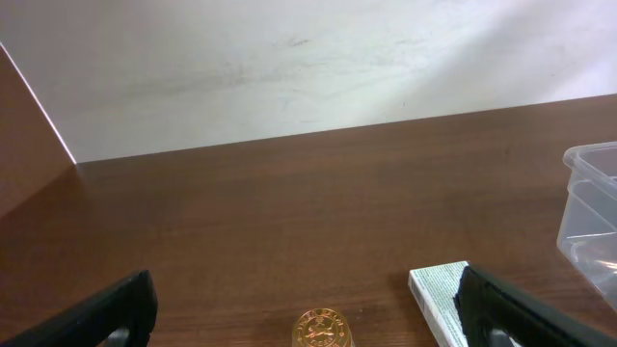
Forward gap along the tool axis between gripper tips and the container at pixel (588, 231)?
roughly 0.137 meters
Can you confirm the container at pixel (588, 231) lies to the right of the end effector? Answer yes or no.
yes
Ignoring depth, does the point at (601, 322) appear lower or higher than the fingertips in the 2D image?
lower
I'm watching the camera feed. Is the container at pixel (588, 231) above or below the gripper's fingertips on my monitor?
above
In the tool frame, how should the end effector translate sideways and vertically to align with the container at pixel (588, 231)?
0.229 meters to the right, then 0.082 meters down
